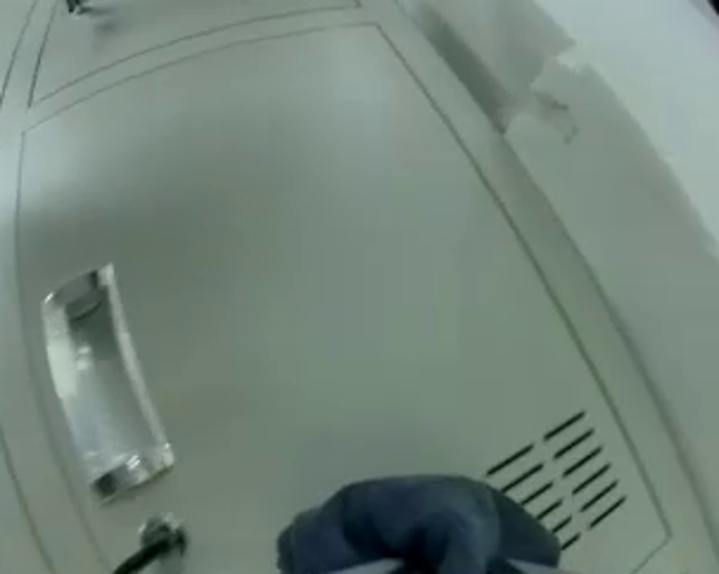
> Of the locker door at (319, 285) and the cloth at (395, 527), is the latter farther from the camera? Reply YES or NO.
NO
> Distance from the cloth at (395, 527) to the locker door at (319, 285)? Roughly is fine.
115 mm
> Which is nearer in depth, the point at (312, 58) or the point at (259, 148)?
the point at (259, 148)
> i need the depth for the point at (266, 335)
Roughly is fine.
166 mm
